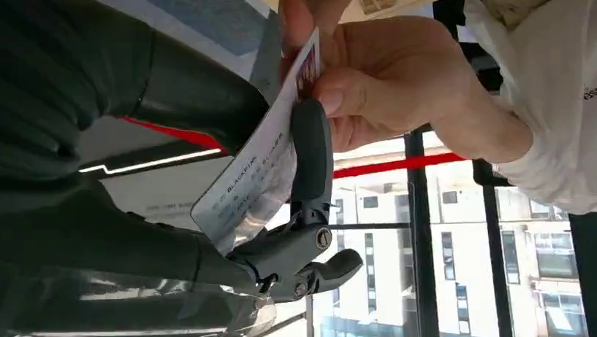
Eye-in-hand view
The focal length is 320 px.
> From where this photo was taken, how far away is the spot at pixel (x=417, y=311)? Roughly is fine.
10 feet
